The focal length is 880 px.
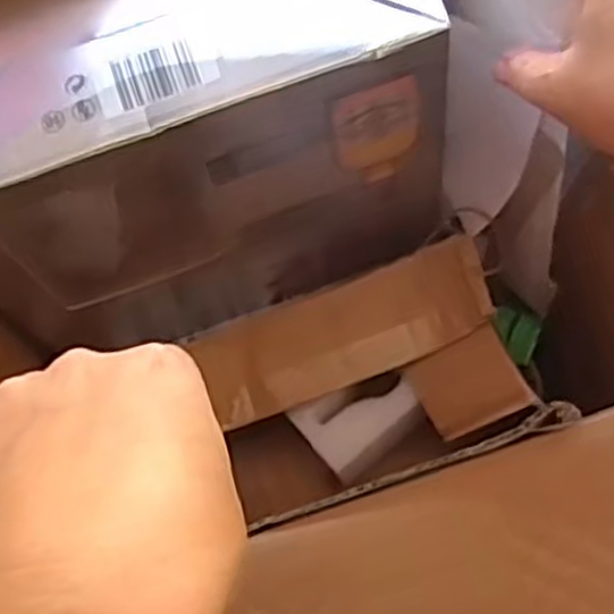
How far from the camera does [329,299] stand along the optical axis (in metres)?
0.48

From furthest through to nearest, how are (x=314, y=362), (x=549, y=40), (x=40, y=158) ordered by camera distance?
(x=314, y=362), (x=549, y=40), (x=40, y=158)

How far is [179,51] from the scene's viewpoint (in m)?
0.34

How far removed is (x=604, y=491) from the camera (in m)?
0.39

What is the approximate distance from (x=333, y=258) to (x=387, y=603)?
19.8 centimetres

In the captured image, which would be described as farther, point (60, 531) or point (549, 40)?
point (549, 40)

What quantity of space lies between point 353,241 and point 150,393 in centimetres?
27.2

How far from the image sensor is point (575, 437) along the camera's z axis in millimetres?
389

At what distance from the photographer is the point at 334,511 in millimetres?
377

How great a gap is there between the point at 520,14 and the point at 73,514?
303 millimetres

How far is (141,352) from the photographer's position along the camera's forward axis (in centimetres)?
24.1

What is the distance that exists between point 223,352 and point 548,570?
0.20 m

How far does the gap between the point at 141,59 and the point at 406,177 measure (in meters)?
0.14

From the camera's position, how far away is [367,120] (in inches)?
14.69

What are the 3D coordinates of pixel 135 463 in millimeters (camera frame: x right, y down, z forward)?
(-38, 35, 196)

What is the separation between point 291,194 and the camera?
42.2cm

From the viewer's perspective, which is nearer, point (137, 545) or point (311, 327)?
point (137, 545)

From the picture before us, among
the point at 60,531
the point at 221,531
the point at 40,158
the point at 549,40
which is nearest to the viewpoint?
the point at 60,531

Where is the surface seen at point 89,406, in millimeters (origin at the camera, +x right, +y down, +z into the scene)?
(-53, 24, 214)

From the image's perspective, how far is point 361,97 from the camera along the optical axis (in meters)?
0.36

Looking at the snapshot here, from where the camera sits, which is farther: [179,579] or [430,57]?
[430,57]

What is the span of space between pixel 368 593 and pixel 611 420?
13.1 cm

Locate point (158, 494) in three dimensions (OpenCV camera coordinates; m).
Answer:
(-0.033, 0.041, 0.193)
